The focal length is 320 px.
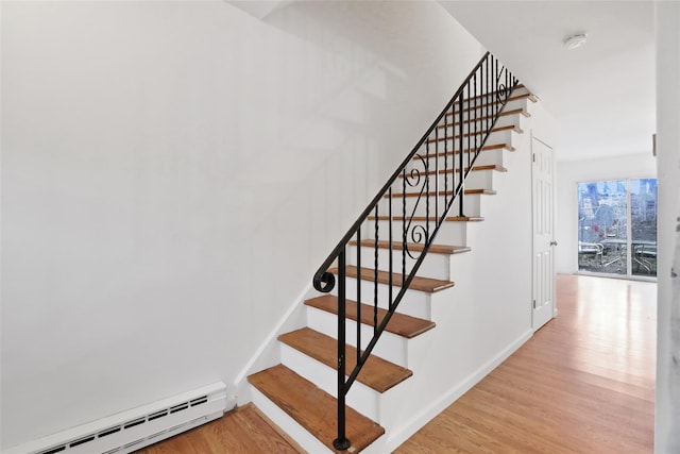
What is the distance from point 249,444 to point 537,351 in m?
2.58

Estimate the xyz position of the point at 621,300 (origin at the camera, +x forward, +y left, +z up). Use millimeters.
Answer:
(4809, -4213, -1099)

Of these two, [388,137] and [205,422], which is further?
[388,137]

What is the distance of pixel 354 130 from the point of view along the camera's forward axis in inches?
108

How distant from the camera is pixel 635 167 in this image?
6352 millimetres

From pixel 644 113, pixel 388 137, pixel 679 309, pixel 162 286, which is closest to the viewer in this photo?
pixel 679 309

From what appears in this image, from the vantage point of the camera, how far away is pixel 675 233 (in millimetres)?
563

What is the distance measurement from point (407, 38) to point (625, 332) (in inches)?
150

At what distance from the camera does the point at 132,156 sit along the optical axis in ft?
5.68

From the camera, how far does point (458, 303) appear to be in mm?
2170

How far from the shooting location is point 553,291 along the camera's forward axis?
12.7 ft

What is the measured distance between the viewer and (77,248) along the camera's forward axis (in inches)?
62.7

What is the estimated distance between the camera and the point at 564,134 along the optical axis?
193 inches

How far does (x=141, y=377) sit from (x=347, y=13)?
300cm

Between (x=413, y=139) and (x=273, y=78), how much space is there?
64.2 inches

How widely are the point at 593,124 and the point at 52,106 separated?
221 inches

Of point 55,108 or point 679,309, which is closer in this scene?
point 679,309

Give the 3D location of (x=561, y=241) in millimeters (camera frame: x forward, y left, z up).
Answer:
(7355, -5080, -341)

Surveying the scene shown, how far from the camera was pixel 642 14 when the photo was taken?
1.94 metres

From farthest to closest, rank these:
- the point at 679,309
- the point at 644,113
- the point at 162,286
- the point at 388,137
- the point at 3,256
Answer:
1. the point at 644,113
2. the point at 388,137
3. the point at 162,286
4. the point at 3,256
5. the point at 679,309

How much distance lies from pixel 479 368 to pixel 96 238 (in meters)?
2.63

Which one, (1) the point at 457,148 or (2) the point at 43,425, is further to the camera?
(1) the point at 457,148

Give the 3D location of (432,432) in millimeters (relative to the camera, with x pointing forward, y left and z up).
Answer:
(1844, -534, -1179)
